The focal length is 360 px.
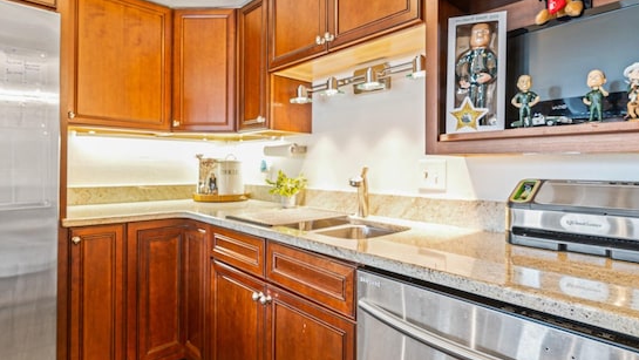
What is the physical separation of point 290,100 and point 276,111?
0.40ft

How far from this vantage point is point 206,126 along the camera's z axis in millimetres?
2278

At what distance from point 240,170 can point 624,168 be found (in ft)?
6.84

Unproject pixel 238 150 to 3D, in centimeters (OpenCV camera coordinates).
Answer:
(-63, -23, 280)

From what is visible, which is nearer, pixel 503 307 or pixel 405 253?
pixel 503 307

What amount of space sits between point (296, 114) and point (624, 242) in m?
1.62

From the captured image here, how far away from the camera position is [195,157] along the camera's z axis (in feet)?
8.99

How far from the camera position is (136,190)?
2.46m

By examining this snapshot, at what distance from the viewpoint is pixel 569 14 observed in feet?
3.77

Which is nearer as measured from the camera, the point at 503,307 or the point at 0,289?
the point at 503,307

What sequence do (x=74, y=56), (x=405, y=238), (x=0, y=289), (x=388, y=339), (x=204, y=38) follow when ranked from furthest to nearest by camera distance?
(x=204, y=38)
(x=74, y=56)
(x=0, y=289)
(x=405, y=238)
(x=388, y=339)

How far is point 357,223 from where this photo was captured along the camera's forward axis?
5.64 feet

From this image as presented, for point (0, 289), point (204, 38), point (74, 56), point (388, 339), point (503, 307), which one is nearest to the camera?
point (503, 307)

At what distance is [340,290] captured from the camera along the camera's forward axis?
45.4 inches

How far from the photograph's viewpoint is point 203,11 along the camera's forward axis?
7.42 ft

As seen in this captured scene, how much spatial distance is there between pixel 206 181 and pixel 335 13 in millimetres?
1467

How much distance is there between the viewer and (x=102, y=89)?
200cm

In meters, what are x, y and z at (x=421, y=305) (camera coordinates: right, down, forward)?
(0.26, 0.32, 0.93)

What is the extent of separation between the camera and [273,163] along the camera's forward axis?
2.50 m

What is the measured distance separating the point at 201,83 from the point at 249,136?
1.51 ft

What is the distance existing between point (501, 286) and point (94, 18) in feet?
7.47

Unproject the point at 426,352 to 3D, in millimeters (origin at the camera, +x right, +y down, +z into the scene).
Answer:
(270, 436, 914)
